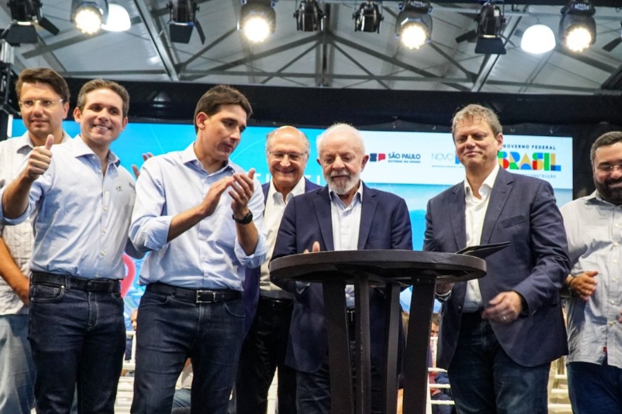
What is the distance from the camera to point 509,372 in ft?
7.91

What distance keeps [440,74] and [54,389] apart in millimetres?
9328

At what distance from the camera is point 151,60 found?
1089 cm

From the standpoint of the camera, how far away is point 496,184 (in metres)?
2.66

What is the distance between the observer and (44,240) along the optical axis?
2585 mm

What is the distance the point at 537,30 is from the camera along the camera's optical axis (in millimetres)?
7137

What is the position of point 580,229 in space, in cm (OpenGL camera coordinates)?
(86, -7, -269)

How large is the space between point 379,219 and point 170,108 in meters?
5.91

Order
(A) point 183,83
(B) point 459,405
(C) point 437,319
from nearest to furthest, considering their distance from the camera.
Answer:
(B) point 459,405
(C) point 437,319
(A) point 183,83

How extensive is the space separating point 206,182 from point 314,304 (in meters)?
0.55

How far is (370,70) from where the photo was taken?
11559mm

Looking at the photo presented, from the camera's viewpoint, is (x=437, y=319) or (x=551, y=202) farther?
(x=437, y=319)

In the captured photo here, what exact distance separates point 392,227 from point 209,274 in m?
0.61

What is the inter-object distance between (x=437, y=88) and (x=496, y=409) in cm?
963

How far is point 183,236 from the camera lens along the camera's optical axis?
261cm

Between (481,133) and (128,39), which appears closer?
(481,133)

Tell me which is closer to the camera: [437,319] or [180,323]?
[180,323]

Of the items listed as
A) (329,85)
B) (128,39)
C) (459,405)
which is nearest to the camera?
(459,405)

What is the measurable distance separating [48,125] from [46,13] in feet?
21.9

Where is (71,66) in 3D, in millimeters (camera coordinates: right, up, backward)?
(-2919, 1703, -10588)

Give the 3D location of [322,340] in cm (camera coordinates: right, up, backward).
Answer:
(3, -40, -255)

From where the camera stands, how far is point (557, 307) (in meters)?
2.51

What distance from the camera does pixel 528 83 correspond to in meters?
10.6
